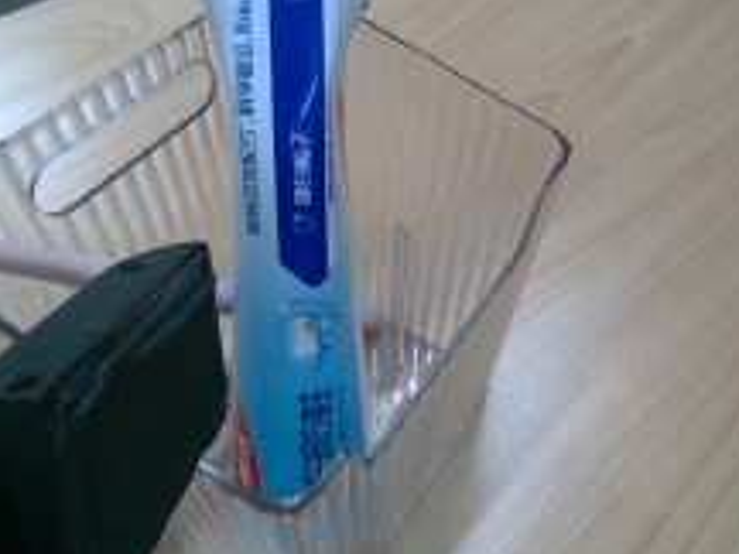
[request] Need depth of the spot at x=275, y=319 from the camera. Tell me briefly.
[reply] In this image, the depth of the spot at x=275, y=319 is roughly 16.5 cm.
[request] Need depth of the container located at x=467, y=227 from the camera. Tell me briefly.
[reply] In this image, the depth of the container located at x=467, y=227 is roughly 21.0 cm.
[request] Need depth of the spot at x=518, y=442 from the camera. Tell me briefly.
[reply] In this image, the depth of the spot at x=518, y=442 is roughly 23.7 cm.
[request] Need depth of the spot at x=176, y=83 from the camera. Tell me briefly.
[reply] In this image, the depth of the spot at x=176, y=83 is roughly 18.4 cm.
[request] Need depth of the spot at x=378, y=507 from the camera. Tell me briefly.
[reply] In this image, the depth of the spot at x=378, y=507 is roughly 17.0 cm.
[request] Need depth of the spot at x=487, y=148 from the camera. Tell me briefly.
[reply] In this image, the depth of the spot at x=487, y=148 is roughly 18.6 cm.
